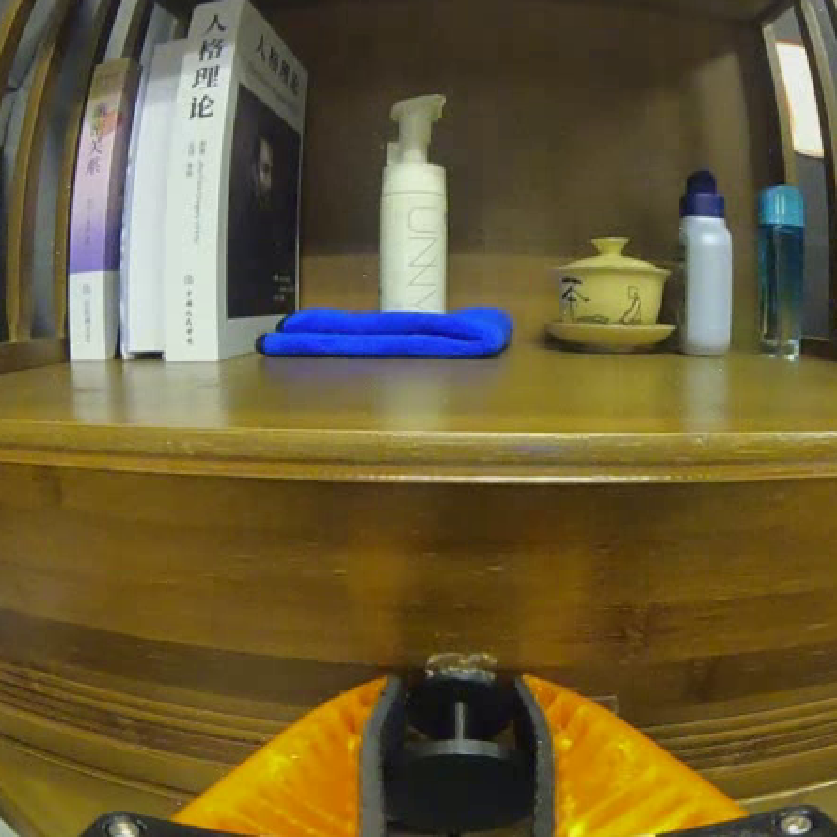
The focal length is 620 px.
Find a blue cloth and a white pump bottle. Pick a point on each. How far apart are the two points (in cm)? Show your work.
Blue cloth: at (316, 331), depth ≈ 35.4 cm
White pump bottle: at (409, 181), depth ≈ 36.7 cm
Gap across the image ≈ 12.8 cm
Depth gap = 36.7 - 35.4 = 1.3 cm
Straight-line distance = sqrt(gap across the image^2 + depth gap^2) = sqrt(12.8^2 + 1.3^2) = 12.9 cm
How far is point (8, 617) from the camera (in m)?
0.161
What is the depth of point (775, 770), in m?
0.156
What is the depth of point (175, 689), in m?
0.160
